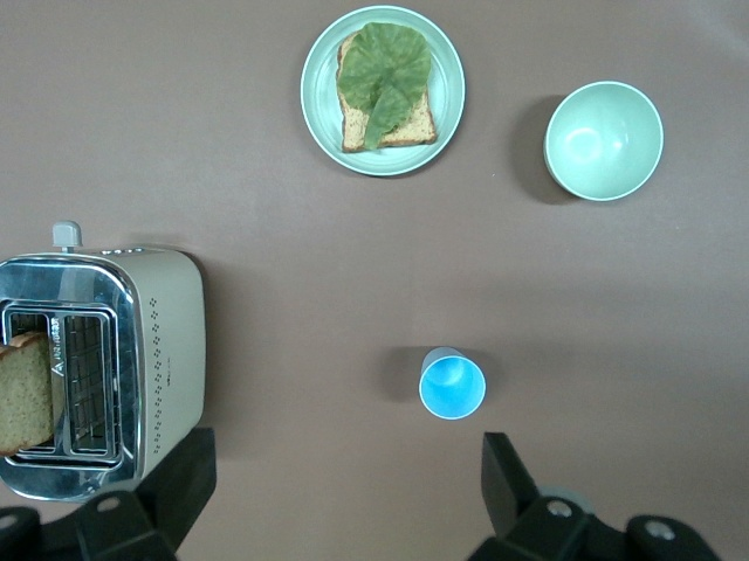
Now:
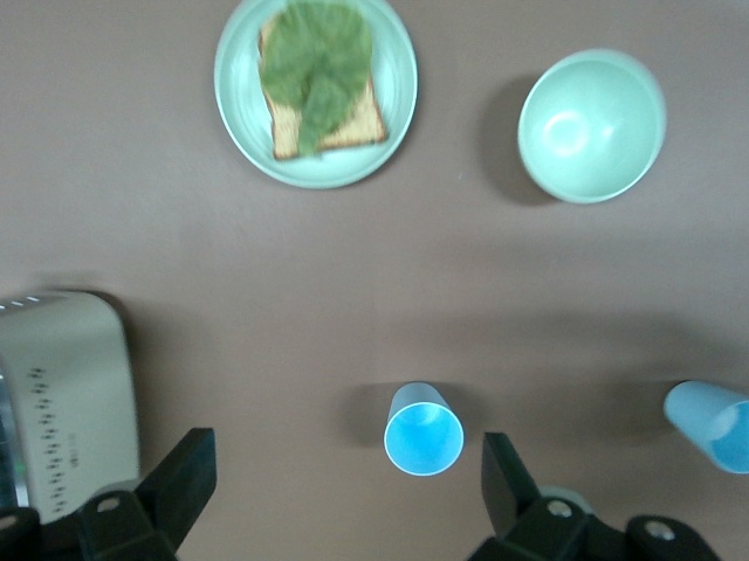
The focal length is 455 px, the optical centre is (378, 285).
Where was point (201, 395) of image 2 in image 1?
[261, 346]
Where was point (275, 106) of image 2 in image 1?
[347, 107]
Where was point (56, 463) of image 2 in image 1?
[159, 378]
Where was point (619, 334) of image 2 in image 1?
[619, 317]
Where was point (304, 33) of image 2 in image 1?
[377, 50]
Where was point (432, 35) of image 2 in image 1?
[478, 59]
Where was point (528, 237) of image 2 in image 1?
[546, 230]
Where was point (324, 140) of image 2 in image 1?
[385, 138]
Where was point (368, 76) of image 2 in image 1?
[424, 88]
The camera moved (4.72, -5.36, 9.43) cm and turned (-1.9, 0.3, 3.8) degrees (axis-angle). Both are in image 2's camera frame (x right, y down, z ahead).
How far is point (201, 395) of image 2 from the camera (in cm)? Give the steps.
In image 1: (261, 346)
Lens distortion: small
Without the rotation = (261, 346) rotated by (1.9, -0.3, -3.8) degrees = (263, 338)
Disparity in x = 263 - 201 = 62 px
Pixels from centre = 263 - 378 = -115 px
Depth = (focal length * move right - pixels from centre * move ahead) / disparity = (455 * 4.72 - (-115) * 9.43) / 62 = (2147.6 - (-1084.45)) / 62 = 3232.05 / 62 = 52.1 cm
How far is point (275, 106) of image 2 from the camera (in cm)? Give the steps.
In image 1: (347, 107)
Lens distortion: small
Without the rotation = (347, 107) rotated by (1.9, -0.3, -3.8) degrees = (332, 92)
Disparity in x = 332 - 275 = 57 px
Pixels from centre = 332 - 378 = -46 px
Depth = (focal length * move right - pixels from centre * move ahead) / disparity = (455 * 4.72 - (-46) * 9.43) / 57 = (2147.6 - (-433.78)) / 57 = 2581.38 / 57 = 45.3 cm
